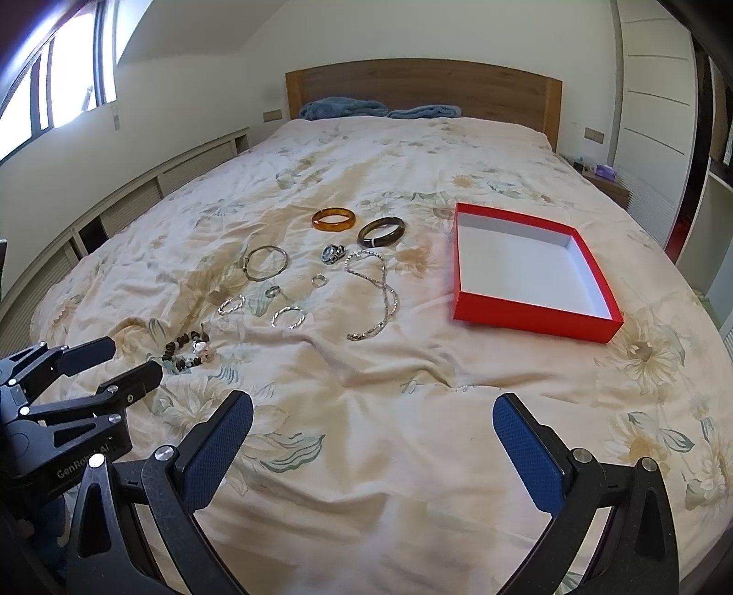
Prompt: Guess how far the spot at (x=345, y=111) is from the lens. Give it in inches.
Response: 49.4

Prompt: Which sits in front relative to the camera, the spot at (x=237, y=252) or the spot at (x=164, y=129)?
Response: spot at (x=237, y=252)

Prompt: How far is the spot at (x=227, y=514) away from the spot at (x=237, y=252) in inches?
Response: 14.4

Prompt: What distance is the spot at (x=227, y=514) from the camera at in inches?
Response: 5.7

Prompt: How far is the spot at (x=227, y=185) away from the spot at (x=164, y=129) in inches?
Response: 42.6

